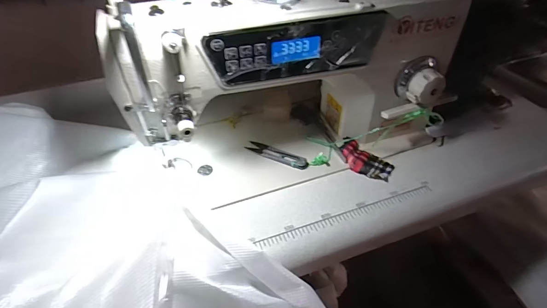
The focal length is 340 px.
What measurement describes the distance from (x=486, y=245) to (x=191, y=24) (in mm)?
589

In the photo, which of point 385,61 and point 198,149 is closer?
point 385,61

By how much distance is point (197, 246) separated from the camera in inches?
14.92

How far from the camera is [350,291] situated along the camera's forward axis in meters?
0.847

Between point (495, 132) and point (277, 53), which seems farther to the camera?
point (495, 132)

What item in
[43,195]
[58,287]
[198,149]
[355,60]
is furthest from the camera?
[198,149]

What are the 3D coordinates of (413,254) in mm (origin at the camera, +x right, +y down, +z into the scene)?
(366, 262, 896)

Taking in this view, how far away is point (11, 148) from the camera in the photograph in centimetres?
41.8

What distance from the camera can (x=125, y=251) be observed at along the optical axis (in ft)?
1.117

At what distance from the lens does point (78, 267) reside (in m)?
0.314

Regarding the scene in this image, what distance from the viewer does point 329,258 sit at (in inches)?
15.86

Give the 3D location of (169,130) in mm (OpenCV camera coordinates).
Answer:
(-116, -26, 382)

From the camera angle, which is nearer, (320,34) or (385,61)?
(320,34)

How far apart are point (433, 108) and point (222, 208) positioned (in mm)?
336

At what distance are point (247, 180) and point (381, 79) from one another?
222mm

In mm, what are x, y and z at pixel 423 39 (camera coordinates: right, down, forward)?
(185, -140, 420)

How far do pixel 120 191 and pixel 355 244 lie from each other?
0.279 metres

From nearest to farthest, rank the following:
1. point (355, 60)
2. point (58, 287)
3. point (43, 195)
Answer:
point (58, 287), point (43, 195), point (355, 60)

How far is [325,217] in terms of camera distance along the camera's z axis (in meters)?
0.423

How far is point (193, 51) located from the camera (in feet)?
1.122

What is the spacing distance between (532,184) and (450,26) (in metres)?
0.321

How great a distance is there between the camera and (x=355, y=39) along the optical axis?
38.6 centimetres

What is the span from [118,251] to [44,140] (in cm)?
20.5
